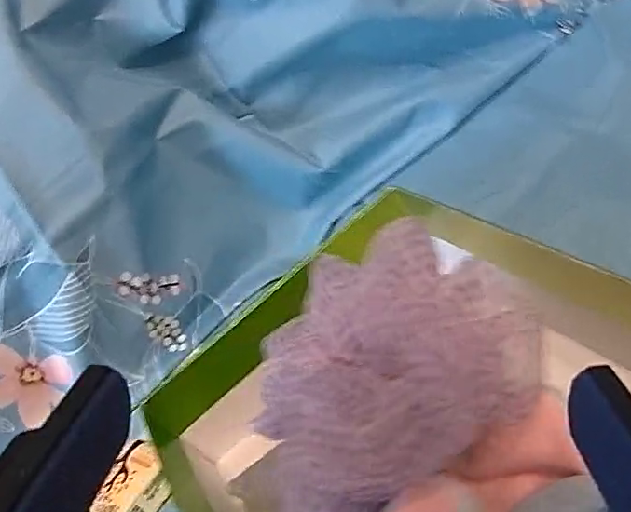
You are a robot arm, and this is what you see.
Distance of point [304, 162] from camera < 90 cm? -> Yes
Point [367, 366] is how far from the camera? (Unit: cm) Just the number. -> 16.7
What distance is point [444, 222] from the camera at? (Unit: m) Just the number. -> 0.303
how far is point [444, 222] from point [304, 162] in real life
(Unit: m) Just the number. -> 0.181
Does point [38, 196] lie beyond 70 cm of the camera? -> No
